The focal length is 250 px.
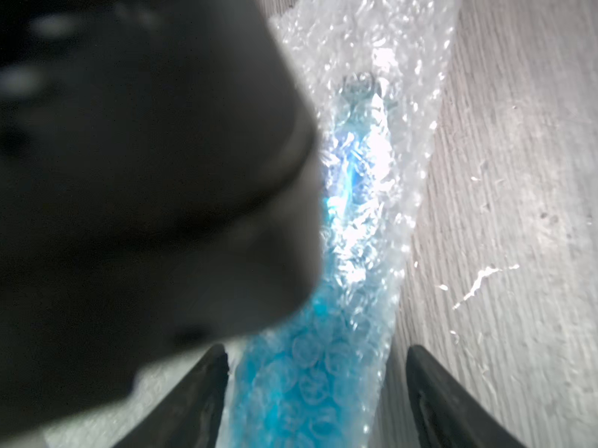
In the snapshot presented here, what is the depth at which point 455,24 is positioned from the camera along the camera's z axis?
0.389 ft

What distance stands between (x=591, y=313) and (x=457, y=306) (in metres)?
0.046

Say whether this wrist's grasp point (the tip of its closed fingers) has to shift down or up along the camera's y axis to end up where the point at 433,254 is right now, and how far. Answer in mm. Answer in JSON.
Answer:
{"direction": "up", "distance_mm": 35}

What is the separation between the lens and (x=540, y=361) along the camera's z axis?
98 millimetres

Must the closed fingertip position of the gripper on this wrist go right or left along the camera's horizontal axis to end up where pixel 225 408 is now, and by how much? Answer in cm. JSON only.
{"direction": "left", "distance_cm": 3.5}

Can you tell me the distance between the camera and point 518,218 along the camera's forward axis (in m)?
0.104

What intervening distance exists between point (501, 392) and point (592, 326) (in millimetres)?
42

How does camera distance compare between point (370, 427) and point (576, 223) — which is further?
point (370, 427)

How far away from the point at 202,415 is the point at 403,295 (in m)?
0.093

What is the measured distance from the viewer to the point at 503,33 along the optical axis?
0.362ft

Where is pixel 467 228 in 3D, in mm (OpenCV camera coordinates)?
(77, 2, 111)

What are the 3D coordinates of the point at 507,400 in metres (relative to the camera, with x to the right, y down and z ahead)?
(0.086, 0.069, 0.101)

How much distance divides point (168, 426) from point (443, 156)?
0.452 ft

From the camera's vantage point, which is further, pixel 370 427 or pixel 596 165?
pixel 370 427

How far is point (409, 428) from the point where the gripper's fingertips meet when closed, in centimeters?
6.4

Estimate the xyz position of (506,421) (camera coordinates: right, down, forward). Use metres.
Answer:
(0.086, 0.077, 0.101)

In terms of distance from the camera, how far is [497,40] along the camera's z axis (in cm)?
11.1

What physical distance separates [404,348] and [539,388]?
2.01 inches

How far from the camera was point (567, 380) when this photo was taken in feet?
0.310

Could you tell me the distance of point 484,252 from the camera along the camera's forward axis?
10.8 centimetres

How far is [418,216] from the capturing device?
0.119m

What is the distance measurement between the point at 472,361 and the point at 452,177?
77 millimetres

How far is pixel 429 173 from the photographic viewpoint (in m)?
0.118

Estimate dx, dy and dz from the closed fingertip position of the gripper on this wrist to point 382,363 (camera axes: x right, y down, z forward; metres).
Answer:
(0.035, 0.014, 0.022)
